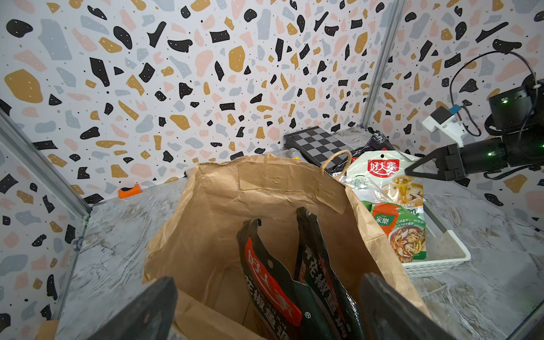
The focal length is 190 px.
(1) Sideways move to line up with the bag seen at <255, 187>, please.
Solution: left by 0.018 metres
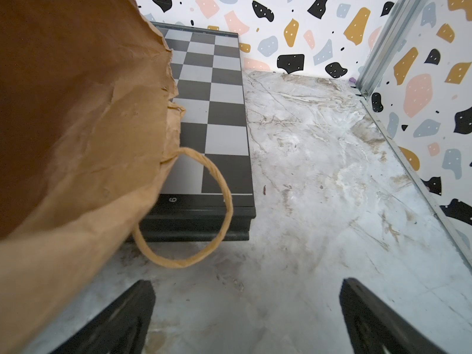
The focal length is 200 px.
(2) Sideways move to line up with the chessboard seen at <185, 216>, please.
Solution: left by 0.045 metres
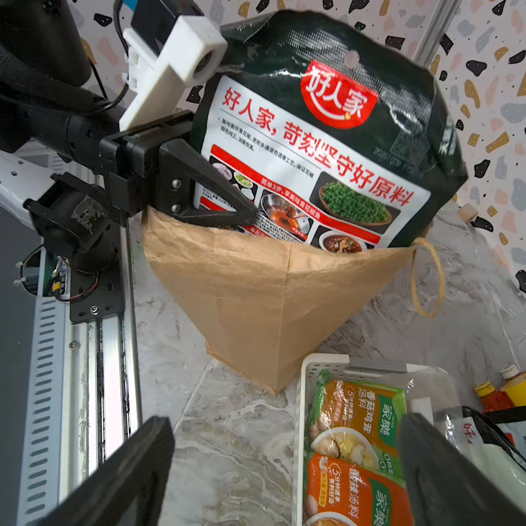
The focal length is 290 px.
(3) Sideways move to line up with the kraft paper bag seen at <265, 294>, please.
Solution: left by 0.019 metres
